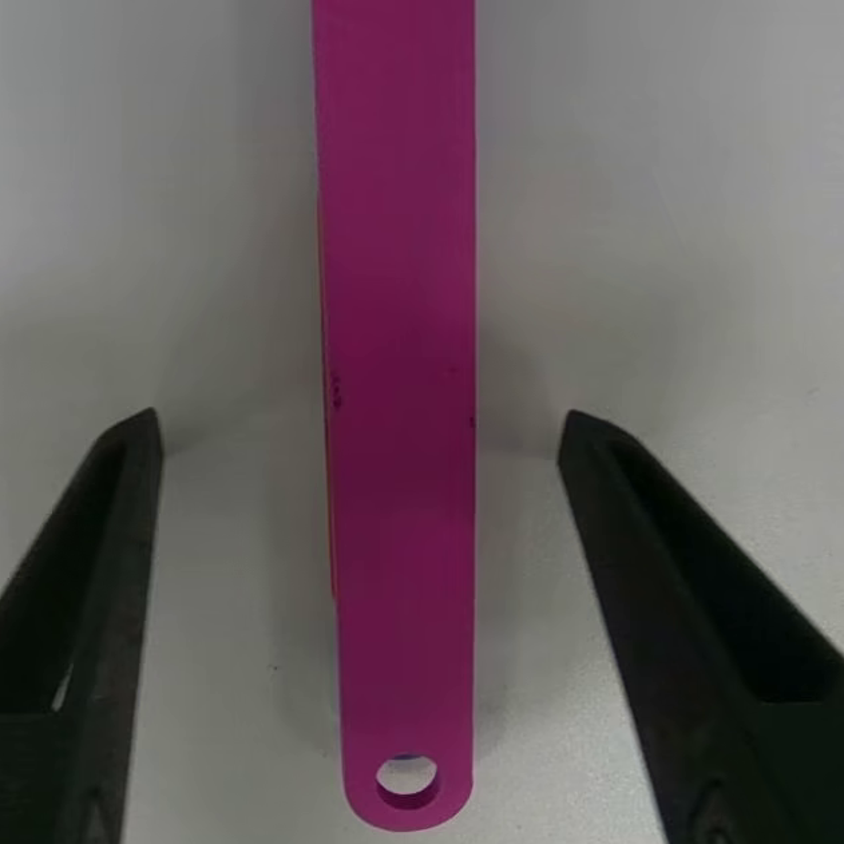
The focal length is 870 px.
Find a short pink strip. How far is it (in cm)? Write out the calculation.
Pixel: (396, 403)
Opposite edges: (325, 416), (476, 414)
Size in the image = sqrt((476 - 325)^2 + (416 - 414)^2) = 151 px
Physical size ≈ 2.0 cm
Distance from the camera = focal length * physical size / size in the image = 870 * 2.0 / 151 = 11.5 cm
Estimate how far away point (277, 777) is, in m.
0.145
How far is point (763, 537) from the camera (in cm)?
13.5
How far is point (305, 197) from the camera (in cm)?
12.3
